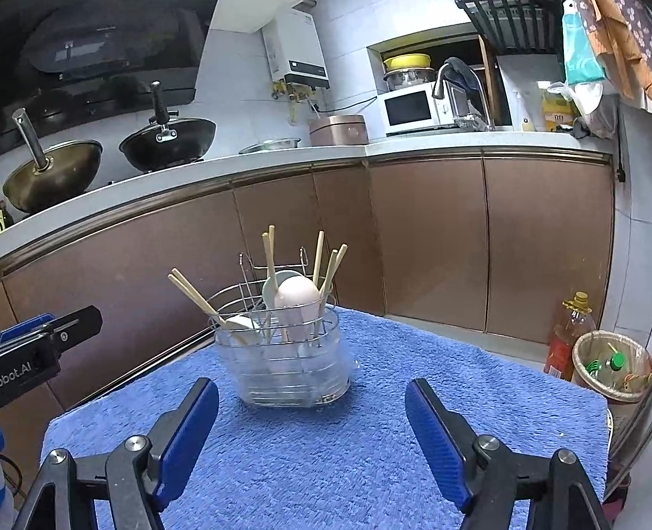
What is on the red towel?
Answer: The towel is blue; a wire basket with utensils is on it.
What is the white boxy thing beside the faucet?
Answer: A microwave.
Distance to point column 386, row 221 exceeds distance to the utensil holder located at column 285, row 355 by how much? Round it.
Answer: Approximately 34 inches
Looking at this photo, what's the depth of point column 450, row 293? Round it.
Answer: Approximately 42 inches
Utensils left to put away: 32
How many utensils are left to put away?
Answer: There are 32 utensils left to put away.
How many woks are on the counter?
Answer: There are two woks on the counter.
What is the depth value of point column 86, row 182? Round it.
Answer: Approximately 24 inches
